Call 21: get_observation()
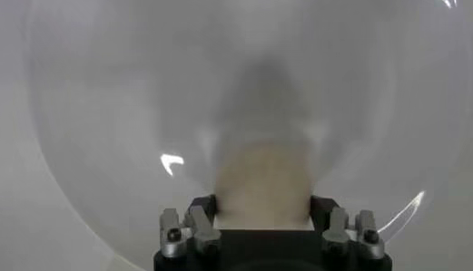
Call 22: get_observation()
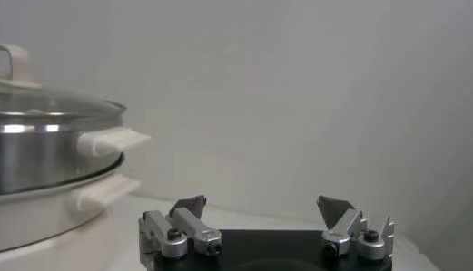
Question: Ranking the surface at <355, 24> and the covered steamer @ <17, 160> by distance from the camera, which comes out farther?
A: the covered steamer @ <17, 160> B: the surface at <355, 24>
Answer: B

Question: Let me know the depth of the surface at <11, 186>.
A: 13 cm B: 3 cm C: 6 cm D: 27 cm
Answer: D

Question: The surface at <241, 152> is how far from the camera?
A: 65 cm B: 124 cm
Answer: A

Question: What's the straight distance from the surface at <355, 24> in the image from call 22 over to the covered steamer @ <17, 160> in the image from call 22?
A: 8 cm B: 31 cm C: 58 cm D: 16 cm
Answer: C

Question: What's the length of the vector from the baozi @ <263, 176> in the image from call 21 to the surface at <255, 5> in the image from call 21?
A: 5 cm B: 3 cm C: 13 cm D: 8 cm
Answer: C

